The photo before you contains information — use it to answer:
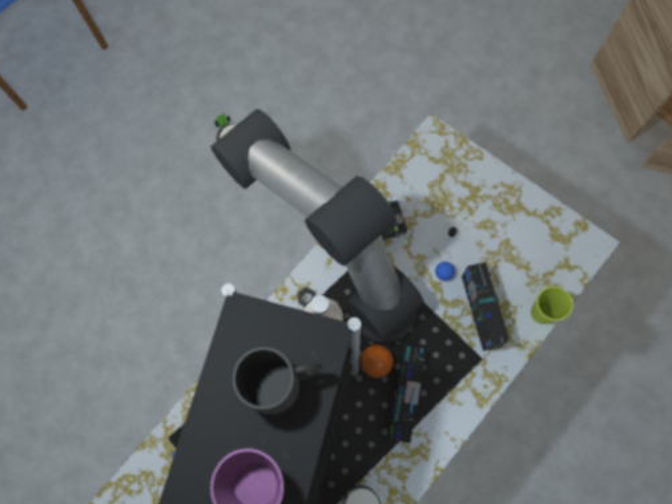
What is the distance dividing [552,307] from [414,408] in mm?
371

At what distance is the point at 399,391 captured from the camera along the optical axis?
137.3 centimetres

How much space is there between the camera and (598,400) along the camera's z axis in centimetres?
207.3

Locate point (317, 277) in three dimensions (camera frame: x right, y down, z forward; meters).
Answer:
(-0.042, 0.057, 1.491)

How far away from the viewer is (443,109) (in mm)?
2383

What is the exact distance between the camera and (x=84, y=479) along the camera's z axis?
203.2 cm

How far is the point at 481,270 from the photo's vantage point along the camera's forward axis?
1.396 m

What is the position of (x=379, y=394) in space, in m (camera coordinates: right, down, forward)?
(0.092, 0.300, 1.410)

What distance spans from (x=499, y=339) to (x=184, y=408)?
2.206 feet

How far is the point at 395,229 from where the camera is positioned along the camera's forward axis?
1491mm

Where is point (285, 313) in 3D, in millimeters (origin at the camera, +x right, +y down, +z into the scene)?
(-71, 87, 935)

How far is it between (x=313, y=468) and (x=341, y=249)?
356 millimetres

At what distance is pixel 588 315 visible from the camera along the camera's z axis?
2.152 m

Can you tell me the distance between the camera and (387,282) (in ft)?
4.079

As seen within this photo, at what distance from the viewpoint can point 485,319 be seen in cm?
136.5
